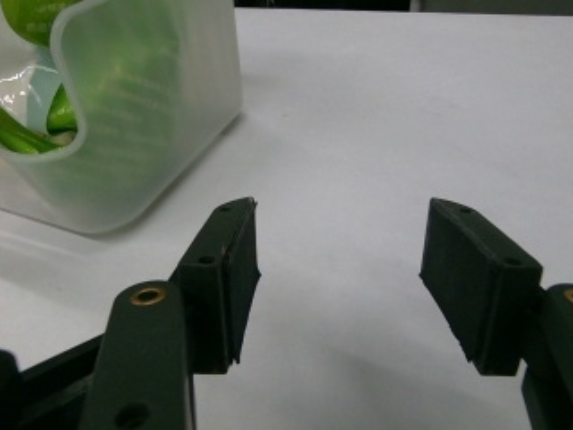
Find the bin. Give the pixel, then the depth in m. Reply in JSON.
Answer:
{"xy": [120, 126], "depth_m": 0.155}

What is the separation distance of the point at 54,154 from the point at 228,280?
0.103 meters

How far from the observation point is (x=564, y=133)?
19.9cm

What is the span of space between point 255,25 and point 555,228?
1.051 ft

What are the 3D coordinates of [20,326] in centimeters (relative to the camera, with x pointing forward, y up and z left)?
(15.4, -4.3, 10.2)

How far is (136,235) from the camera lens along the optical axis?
0.600 feet

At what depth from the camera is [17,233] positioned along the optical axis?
0.636 feet

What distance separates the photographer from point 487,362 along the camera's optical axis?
0.242 ft

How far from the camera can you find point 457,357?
0.123 meters

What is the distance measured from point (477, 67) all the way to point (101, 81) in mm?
240

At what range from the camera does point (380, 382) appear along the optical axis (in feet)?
0.396

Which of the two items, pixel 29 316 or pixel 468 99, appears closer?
pixel 29 316

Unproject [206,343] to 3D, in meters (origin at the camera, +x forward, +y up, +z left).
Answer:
(0.078, -0.025, 0.016)

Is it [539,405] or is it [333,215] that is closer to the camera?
[539,405]

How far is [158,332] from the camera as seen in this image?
63 mm

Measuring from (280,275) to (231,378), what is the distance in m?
0.044

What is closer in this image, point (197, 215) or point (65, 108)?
point (65, 108)

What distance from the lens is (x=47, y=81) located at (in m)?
0.147
